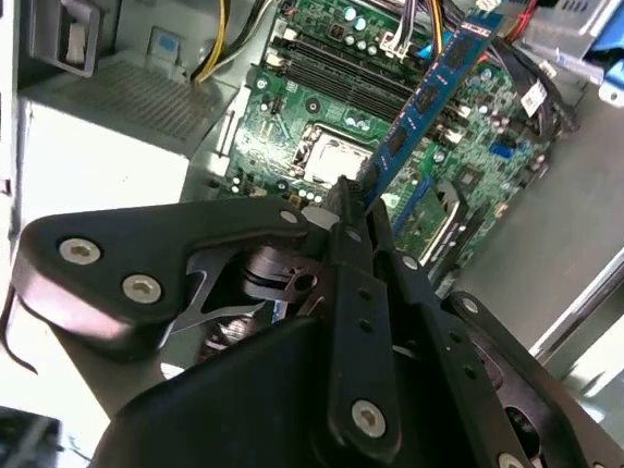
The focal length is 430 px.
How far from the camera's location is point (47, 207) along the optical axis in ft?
0.768

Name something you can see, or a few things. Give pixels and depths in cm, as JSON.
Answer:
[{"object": "stick", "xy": [428, 95], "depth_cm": 15.1}]

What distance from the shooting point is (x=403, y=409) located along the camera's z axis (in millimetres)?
79

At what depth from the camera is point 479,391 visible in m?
0.081

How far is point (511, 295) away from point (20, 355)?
33.9 centimetres

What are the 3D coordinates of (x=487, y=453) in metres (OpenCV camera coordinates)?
(0.028, 0.035, 0.067)

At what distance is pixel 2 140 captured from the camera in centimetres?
20.6

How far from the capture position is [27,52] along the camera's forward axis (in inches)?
7.67

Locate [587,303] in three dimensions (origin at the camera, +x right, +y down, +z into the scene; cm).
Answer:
(16.1, 4.0, 24.4)

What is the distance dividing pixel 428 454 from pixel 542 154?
13.29 inches

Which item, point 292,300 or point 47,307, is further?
point 292,300

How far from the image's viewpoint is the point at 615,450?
0.088m

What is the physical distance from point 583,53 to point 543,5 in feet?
0.231

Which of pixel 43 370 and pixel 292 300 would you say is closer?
pixel 43 370

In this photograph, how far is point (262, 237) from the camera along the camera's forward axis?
108 millimetres

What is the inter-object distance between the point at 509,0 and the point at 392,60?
86mm

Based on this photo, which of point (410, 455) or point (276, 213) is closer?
point (410, 455)

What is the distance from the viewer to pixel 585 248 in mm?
284
